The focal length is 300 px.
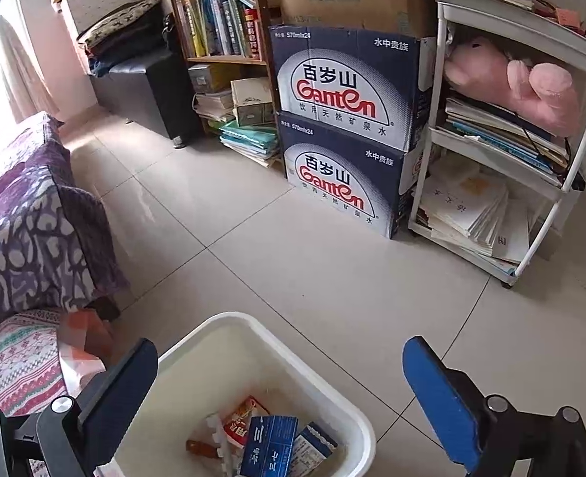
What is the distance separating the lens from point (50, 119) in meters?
1.009

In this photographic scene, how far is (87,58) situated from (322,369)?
1981mm

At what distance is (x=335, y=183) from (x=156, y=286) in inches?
20.53

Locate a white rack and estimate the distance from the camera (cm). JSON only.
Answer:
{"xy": [518, 143], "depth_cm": 41.2}

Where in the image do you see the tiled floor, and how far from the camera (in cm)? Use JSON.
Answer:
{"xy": [282, 251], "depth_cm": 74.0}

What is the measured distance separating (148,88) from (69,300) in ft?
2.873

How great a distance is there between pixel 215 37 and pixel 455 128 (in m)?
0.796

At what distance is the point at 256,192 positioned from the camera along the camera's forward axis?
91.2 cm

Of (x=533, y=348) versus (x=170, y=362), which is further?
(x=533, y=348)

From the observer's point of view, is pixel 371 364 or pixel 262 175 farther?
pixel 262 175

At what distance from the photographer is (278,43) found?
61.0 centimetres

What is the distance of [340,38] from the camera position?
496 millimetres

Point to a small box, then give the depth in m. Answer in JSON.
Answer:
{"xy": [314, 448], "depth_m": 0.358}

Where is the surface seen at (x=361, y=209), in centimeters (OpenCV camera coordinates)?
(17.1, -7.3, 74.6)

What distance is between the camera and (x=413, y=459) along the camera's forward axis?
39.2cm

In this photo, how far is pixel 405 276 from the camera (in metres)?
0.656

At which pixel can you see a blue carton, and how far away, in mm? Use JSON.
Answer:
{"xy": [270, 458], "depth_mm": 348}

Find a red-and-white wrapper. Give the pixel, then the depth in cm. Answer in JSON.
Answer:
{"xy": [240, 423], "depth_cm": 41.7}

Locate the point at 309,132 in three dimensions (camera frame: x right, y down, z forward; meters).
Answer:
(0.041, -0.263, 0.721)

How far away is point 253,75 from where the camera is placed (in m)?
0.989

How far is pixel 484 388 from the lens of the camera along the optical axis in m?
0.455
